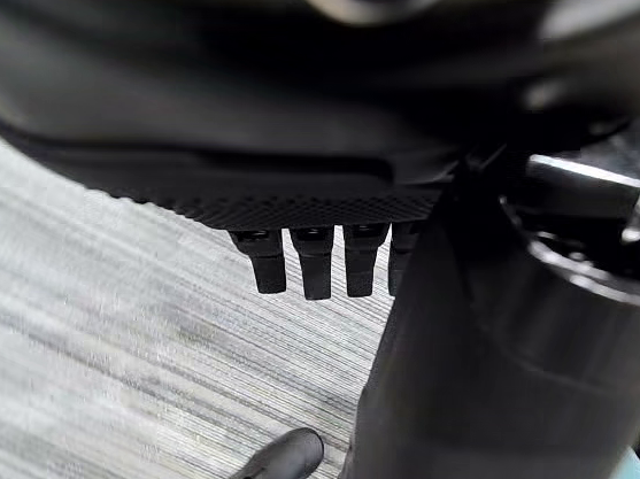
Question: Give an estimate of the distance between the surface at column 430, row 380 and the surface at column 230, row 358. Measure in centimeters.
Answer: 54.9 cm

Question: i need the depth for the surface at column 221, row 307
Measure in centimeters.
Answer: Around 57.3 cm.

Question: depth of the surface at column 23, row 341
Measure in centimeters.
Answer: Roughly 52.6 cm from the viewpoint.

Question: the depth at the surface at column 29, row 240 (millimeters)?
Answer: The camera is 554 mm from the surface at column 29, row 240.

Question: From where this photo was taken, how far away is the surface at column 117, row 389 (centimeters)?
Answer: Around 52.8 cm.

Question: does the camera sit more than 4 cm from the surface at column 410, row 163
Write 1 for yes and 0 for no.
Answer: 1

